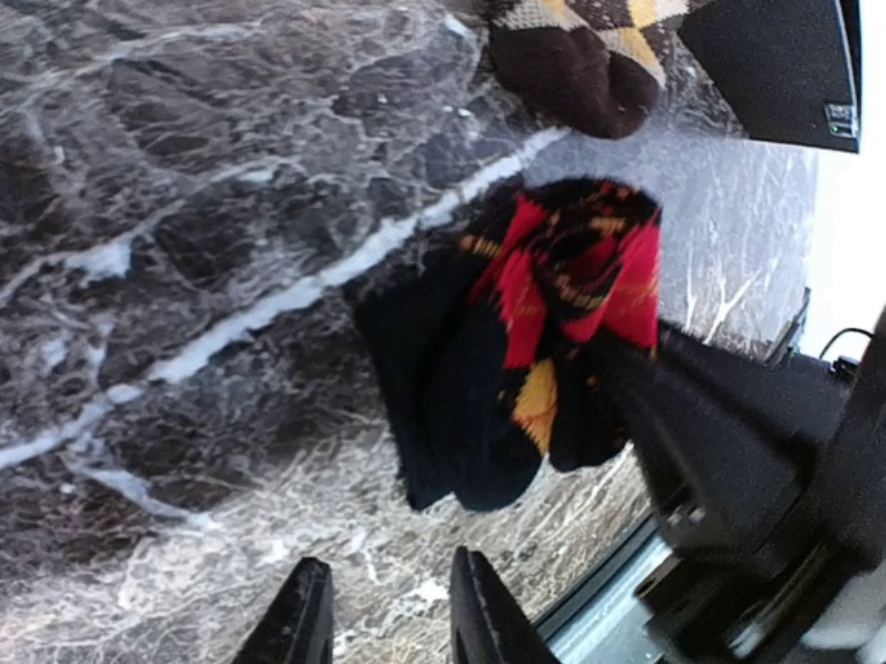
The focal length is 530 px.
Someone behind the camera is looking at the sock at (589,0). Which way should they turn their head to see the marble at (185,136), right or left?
left

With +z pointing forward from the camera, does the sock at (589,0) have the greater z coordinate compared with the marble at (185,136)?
yes

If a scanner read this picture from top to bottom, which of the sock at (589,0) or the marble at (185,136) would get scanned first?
the sock

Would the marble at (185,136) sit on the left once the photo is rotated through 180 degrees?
no

